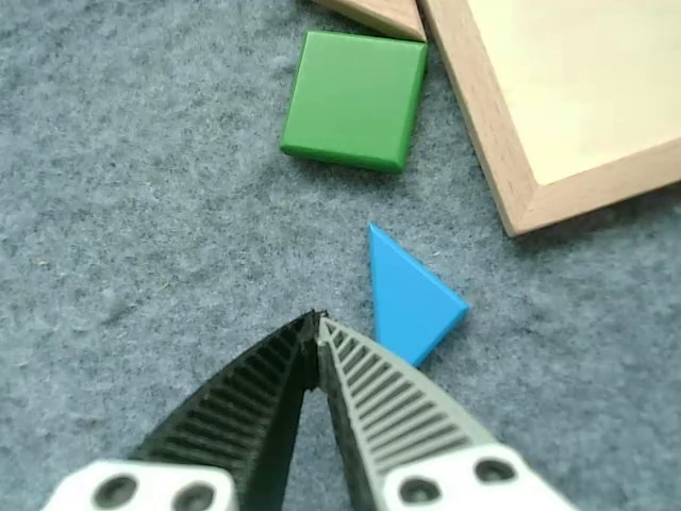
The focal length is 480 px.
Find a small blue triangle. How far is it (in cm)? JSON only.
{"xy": [417, 309], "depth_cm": 12.5}
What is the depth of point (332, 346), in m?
0.108
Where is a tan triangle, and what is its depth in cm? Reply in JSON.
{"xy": [396, 18], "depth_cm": 13.2}
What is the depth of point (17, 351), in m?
0.154
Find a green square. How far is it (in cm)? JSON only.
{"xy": [358, 82], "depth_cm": 13.3}
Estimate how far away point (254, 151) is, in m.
0.146
